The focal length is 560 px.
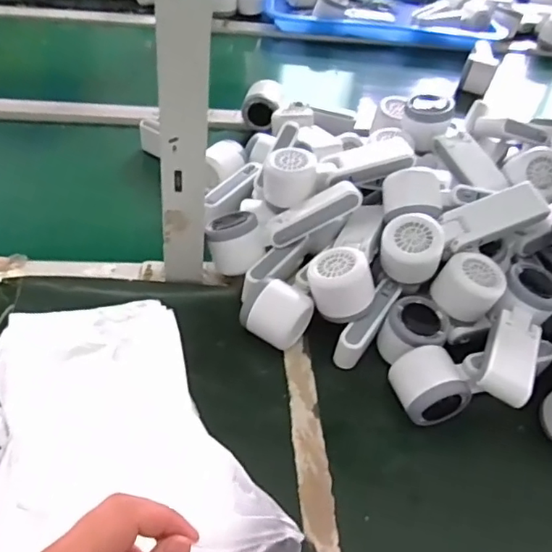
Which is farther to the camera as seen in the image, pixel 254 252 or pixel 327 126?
pixel 327 126

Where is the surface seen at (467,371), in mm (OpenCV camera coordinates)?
(176, 88, 526)

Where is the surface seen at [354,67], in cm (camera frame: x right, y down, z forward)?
(15.8, -42.3, 115.8)

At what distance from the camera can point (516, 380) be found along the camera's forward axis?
487mm

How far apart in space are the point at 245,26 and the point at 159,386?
34.04 inches

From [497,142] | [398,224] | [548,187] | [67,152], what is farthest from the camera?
[67,152]

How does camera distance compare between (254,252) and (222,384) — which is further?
(254,252)

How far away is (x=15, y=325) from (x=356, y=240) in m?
0.33

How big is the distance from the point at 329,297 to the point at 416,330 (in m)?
0.09

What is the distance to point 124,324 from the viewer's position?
48.3 cm

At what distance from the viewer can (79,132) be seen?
5.646ft

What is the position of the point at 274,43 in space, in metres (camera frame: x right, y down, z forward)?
(-0.005, -0.463, 1.126)

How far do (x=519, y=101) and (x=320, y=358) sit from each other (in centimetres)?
121.4

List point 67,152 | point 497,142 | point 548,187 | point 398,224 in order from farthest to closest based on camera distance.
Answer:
point 67,152 > point 497,142 > point 548,187 > point 398,224

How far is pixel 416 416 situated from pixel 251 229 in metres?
0.24

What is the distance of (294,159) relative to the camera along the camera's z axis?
23.96 inches

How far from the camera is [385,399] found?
54.3 cm

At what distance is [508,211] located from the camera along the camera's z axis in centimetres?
56.6

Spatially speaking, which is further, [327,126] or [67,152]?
[67,152]

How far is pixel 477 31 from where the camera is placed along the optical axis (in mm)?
1139

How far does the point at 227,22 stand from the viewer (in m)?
1.10

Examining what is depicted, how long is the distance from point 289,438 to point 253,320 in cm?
11.4

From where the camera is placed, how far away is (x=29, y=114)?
86.5 cm
